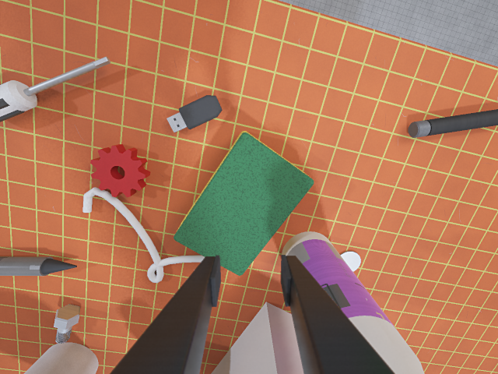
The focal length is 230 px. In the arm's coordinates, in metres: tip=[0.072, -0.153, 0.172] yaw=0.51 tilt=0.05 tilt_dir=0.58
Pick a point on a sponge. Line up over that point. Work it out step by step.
Sponge: pixel (243, 204)
Where the gripper would land: (245, 203)
Gap right in the picture: about -0.002 m
Gap up in the picture: about -0.001 m
Picture right, in the arm's axes = (cos(yaw), sin(yaw)) = (cos(0.51), sin(0.51)) = (0.873, 0.488)
Picture up, in the arm's axes = (-sin(yaw), cos(yaw)) = (-0.488, 0.873)
Move = gap right * picture right + gap up * picture up = -0.002 * (0.873, 0.488) + (-0.001) * (-0.488, 0.873) = (-0.001, -0.002) m
Target = tip + move = (0.072, -0.153) + (-0.001, -0.002) = (0.071, -0.155) m
Length of the move = sqrt((-0.001)^2 + (-0.002)^2) = 0.002 m
Lined up already (within 0.02 m)? 0.002 < 0.02, so yes
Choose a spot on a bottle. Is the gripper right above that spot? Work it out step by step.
Bottle: pixel (353, 299)
Where the gripper would land: (245, 203)
Gap right in the picture: about 0.063 m
Gap up in the picture: about -0.042 m
Picture right, in the arm's axes = (cos(yaw), sin(yaw)) = (cos(0.51), sin(0.51)) = (0.873, 0.488)
Picture up, in the arm's axes = (-sin(yaw), cos(yaw)) = (-0.488, 0.873)
Move = gap right * picture right + gap up * picture up = 0.063 * (0.873, 0.488) + (-0.042) * (-0.488, 0.873) = (0.075, -0.006) m
Target = tip + move = (0.072, -0.153) + (0.075, -0.006) = (0.147, -0.159) m
Length of the move = sqrt(0.075^2 + (-0.006)^2) = 0.075 m
Lined up (within 0.02 m)? 0.075 >= 0.02, so no
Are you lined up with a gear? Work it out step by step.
Gear: pixel (113, 174)
Where the gripper would land: (245, 203)
Gap right in the picture: about -0.108 m
Gap up in the picture: about 0.019 m
Picture right, in the arm's axes = (cos(yaw), sin(yaw)) = (cos(0.51), sin(0.51)) = (0.873, 0.488)
Picture up, in the arm's axes = (-sin(yaw), cos(yaw)) = (-0.488, 0.873)
Move = gap right * picture right + gap up * picture up = -0.108 * (0.873, 0.488) + 0.019 * (-0.488, 0.873) = (-0.104, -0.036) m
Target = tip + move = (0.072, -0.153) + (-0.104, -0.036) = (-0.032, -0.189) m
Length of the move = sqrt((-0.104)^2 + (-0.036)^2) = 0.110 m
Lined up (within 0.02 m)? 0.110 >= 0.02, so no
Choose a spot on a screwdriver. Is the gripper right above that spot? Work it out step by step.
Screwdriver: pixel (26, 97)
Where the gripper would land: (245, 203)
Gap right in the picture: about -0.156 m
Gap up in the picture: about 0.079 m
Picture right, in the arm's axes = (cos(yaw), sin(yaw)) = (cos(0.51), sin(0.51)) = (0.873, 0.488)
Picture up, in the arm's axes = (-sin(yaw), cos(yaw)) = (-0.488, 0.873)
Move = gap right * picture right + gap up * picture up = -0.156 * (0.873, 0.488) + 0.079 * (-0.488, 0.873) = (-0.175, -0.007) m
Target = tip + move = (0.072, -0.153) + (-0.175, -0.007) = (-0.103, -0.160) m
Length of the move = sqrt((-0.175)^2 + (-0.007)^2) = 0.175 m
Lined up (within 0.02 m)? 0.175 >= 0.02, so no
